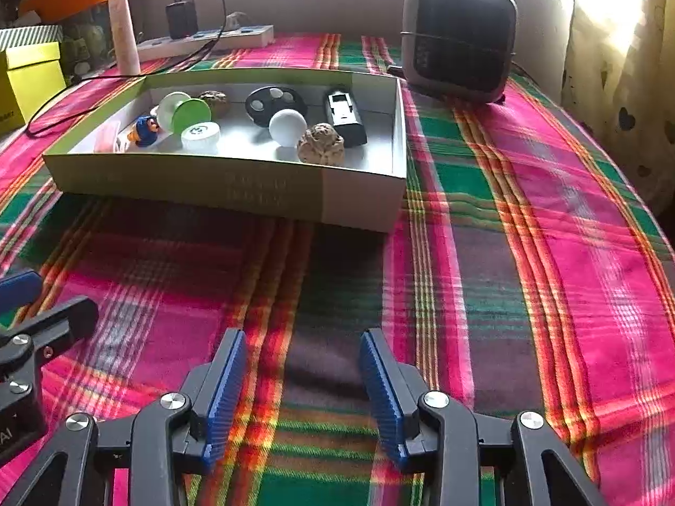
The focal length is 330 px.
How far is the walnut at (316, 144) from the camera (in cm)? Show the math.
Physical span ≈ 2.6 cm
Edge pixels: (298, 144), (343, 144)
Span in pixels = 343 - 298 = 45 px
Distance from the camera = focal length · physical span / span in pixels = 330 · 2.6 / 45 = 19.1 cm
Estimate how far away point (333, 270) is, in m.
0.152
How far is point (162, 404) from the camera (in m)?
0.073
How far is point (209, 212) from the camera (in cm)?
18.0
